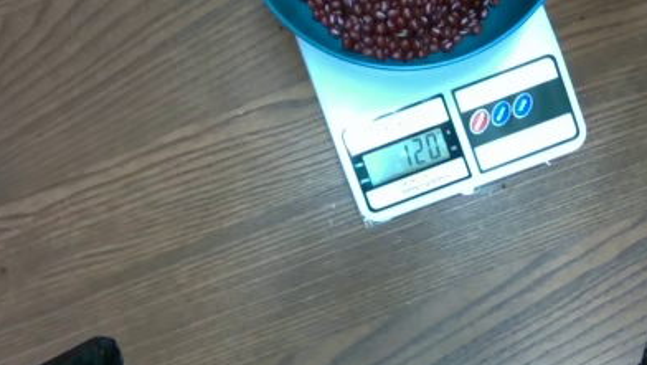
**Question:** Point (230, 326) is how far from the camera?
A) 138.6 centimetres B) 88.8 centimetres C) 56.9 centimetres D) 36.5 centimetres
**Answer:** D)

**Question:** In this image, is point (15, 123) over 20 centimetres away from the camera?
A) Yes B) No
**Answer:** A)

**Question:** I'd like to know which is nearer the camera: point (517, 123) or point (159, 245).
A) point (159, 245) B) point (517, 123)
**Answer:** B)

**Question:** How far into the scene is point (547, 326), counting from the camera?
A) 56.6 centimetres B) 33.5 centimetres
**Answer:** B)

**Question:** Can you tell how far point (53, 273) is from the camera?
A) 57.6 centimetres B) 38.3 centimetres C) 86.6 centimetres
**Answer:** B)

